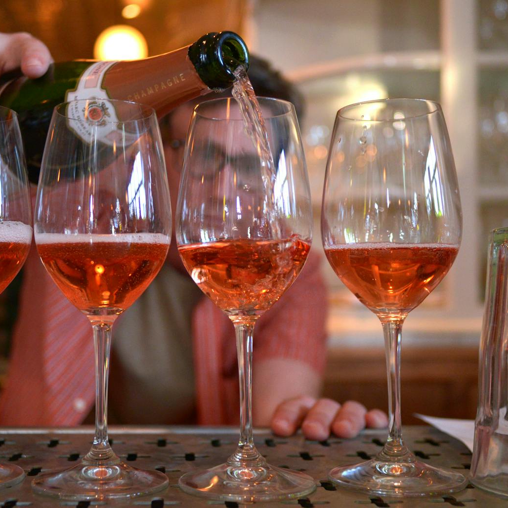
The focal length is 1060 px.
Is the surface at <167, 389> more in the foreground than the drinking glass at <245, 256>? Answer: no
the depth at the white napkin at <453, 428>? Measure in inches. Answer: 28 inches
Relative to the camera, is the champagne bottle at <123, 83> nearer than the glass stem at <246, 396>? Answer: no
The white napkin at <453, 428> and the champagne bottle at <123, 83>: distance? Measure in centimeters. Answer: 33 centimeters
